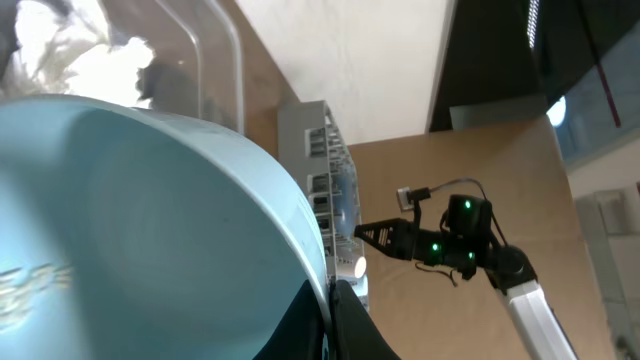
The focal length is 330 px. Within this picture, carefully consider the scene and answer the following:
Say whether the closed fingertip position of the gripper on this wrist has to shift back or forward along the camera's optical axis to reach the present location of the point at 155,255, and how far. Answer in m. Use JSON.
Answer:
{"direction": "forward", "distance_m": 0.037}

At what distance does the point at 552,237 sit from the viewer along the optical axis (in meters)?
1.031

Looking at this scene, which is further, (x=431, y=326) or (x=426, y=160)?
(x=426, y=160)

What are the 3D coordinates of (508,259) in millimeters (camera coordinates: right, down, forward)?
(290, 123, 502)

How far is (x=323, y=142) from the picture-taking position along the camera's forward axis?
25.21 inches

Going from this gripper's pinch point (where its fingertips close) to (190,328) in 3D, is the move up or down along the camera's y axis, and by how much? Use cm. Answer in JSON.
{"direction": "down", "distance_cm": 2.9}

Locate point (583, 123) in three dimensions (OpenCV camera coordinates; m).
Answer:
(1.530, -0.335, 1.882)

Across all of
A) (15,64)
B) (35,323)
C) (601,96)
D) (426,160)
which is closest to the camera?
(35,323)

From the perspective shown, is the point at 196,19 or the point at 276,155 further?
the point at 276,155

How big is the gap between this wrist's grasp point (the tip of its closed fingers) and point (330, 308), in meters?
0.019

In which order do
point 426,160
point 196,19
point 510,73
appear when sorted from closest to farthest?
point 196,19 < point 510,73 < point 426,160

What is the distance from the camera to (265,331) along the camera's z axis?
5.27 inches

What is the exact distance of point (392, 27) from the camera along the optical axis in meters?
0.647

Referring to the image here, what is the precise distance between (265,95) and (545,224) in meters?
0.979

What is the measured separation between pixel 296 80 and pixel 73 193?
721mm

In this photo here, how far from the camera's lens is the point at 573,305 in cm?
98.1

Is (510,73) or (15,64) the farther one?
(510,73)

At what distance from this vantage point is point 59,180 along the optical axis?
111mm

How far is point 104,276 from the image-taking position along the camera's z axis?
0.129 metres

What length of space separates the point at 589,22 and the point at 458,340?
933 mm

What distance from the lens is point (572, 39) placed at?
2.640 ft

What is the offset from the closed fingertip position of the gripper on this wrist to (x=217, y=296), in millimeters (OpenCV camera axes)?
(-43, 14, 39)

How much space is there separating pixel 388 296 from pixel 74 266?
107.9cm

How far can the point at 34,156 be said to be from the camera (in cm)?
10.1

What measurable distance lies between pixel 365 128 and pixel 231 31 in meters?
0.673

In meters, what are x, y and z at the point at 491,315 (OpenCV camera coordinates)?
(0.530, 0.423, 1.010)

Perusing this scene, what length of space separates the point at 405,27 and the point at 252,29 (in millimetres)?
303
